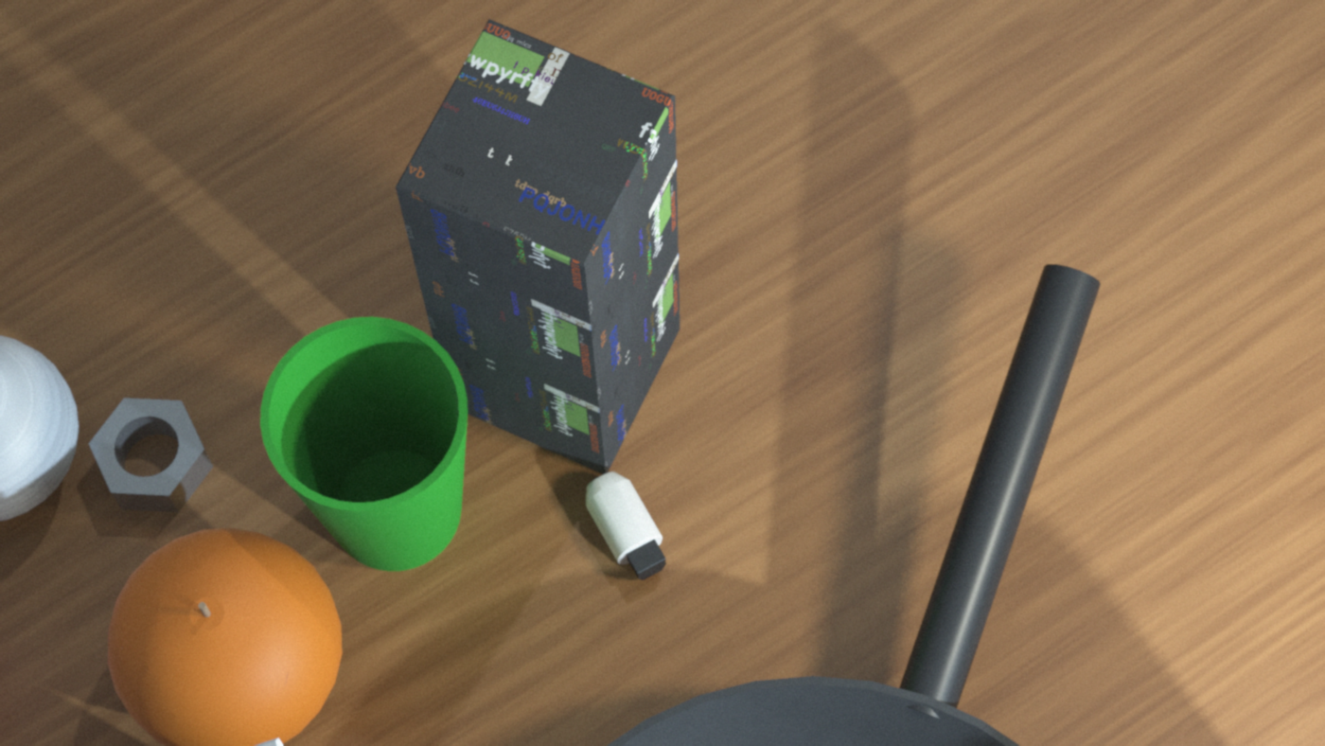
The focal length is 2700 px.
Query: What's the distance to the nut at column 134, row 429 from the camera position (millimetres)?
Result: Around 1040 millimeters.
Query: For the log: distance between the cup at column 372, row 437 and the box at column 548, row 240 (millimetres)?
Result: Around 199 millimeters.
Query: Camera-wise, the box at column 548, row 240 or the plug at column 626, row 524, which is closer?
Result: The box.
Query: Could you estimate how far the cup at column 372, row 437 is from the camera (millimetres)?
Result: Around 1031 millimeters.
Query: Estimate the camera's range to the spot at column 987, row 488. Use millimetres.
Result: Around 977 millimeters.
